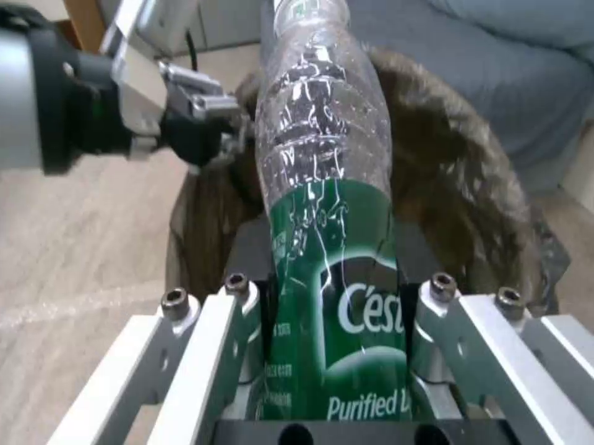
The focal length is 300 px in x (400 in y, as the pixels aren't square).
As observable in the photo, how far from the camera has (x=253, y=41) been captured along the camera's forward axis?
6.474 feet

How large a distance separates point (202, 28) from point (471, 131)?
202.6cm

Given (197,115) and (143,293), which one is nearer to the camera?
(197,115)

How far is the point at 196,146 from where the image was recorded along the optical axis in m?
0.221

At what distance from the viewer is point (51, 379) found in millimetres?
629

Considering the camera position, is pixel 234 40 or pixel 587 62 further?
pixel 234 40

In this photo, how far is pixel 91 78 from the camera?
0.186m

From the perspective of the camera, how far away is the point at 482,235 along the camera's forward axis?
0.221 m

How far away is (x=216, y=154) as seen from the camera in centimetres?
23.8

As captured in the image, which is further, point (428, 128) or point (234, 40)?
point (234, 40)

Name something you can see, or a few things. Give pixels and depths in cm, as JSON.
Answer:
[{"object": "bin", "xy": [458, 186], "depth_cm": 23.5}]

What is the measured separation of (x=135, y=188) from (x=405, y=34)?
935mm

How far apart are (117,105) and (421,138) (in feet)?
0.742

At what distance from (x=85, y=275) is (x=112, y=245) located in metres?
0.093

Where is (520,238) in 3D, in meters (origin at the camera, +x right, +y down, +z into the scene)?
(0.144, 0.007, 0.190)

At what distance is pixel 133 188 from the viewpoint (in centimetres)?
104.2

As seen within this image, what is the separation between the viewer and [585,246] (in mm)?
709

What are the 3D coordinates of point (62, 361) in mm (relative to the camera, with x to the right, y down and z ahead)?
(-506, 226, 651)
